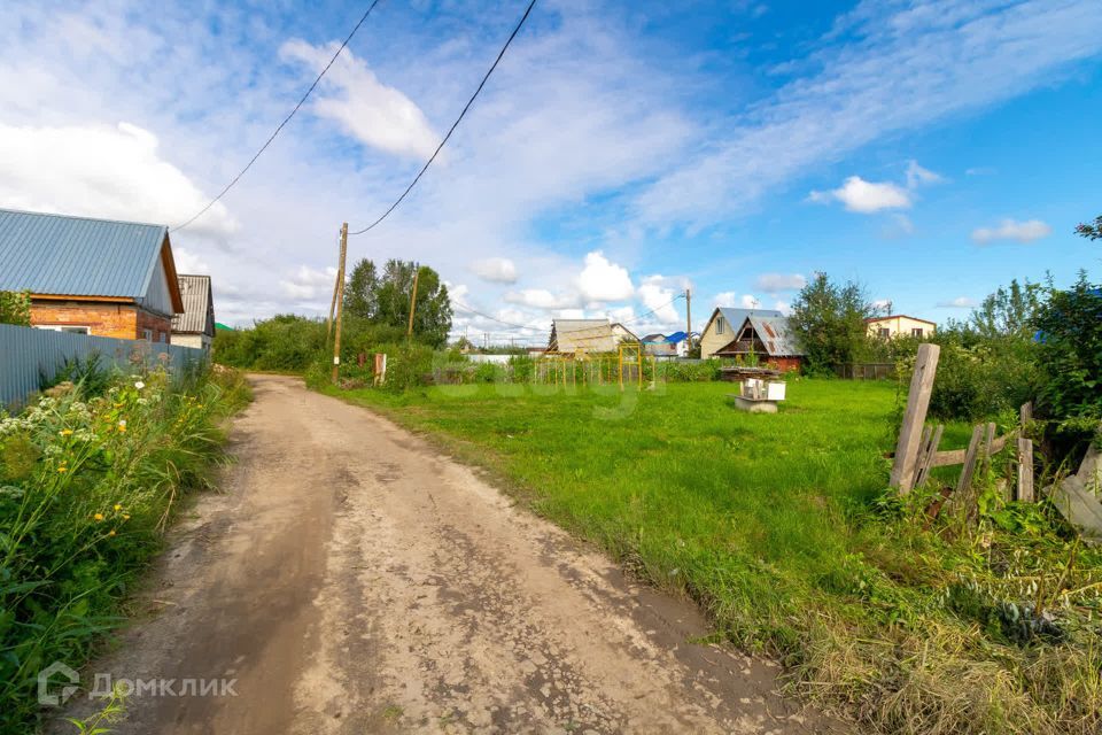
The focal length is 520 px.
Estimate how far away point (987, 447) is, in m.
4.195
